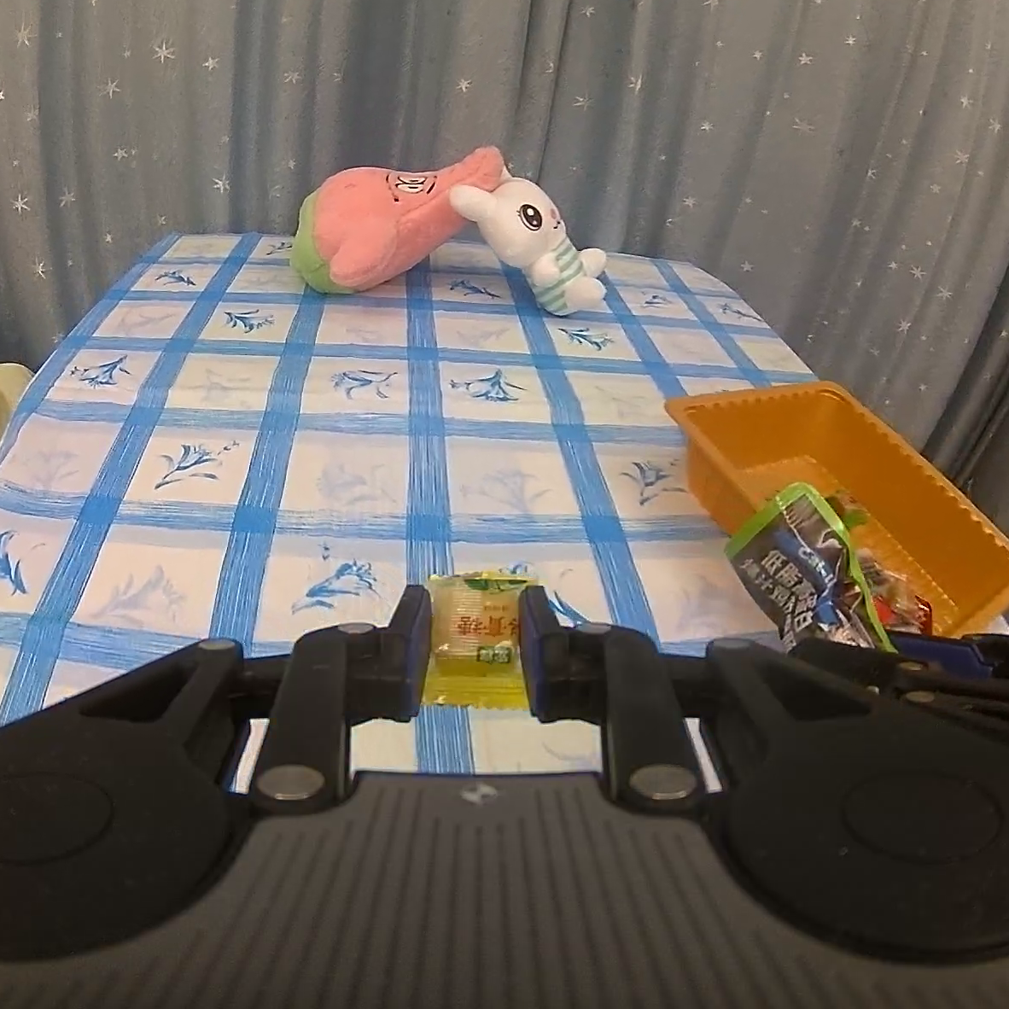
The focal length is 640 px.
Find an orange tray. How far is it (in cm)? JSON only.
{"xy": [753, 442], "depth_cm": 50.3}
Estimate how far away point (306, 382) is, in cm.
53.1
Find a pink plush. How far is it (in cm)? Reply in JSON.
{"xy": [369, 223], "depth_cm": 61.1}
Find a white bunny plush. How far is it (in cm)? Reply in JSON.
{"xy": [516, 215], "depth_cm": 61.6}
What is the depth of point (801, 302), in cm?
102.6
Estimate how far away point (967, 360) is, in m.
1.03
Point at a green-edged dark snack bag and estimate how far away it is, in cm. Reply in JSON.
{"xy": [796, 562], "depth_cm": 19.2}
